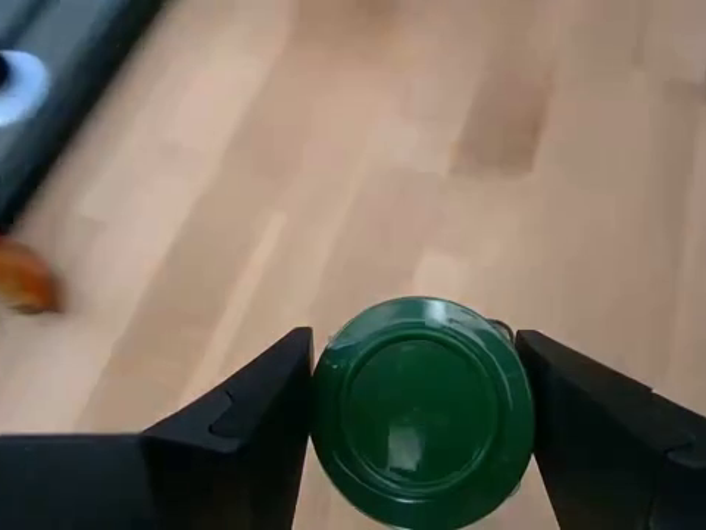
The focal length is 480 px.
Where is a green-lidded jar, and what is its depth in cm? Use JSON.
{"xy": [424, 411], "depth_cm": 8.9}
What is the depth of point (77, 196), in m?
0.299
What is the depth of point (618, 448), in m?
0.067
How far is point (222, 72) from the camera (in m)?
0.330
